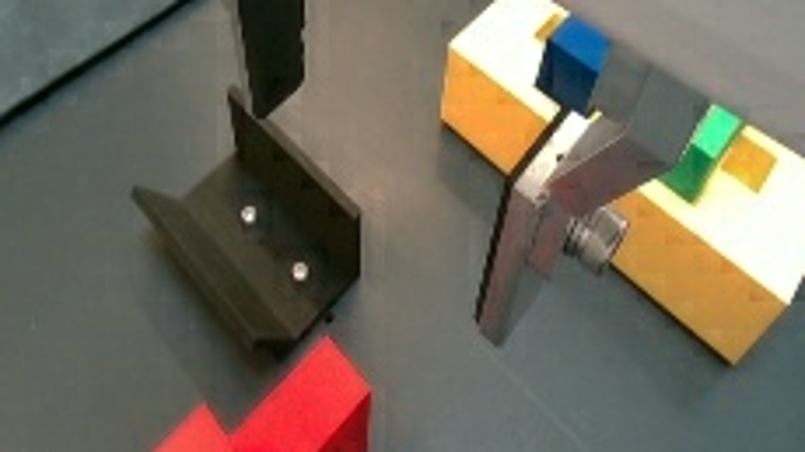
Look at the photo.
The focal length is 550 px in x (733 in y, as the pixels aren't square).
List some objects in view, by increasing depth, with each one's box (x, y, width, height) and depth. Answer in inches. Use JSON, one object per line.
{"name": "green block", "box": [662, 105, 80, 98], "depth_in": 11.9}
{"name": "blue block", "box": [536, 18, 73, 98], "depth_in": 13.0}
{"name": "black metal bracket", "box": [133, 88, 227, 262], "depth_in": 14.3}

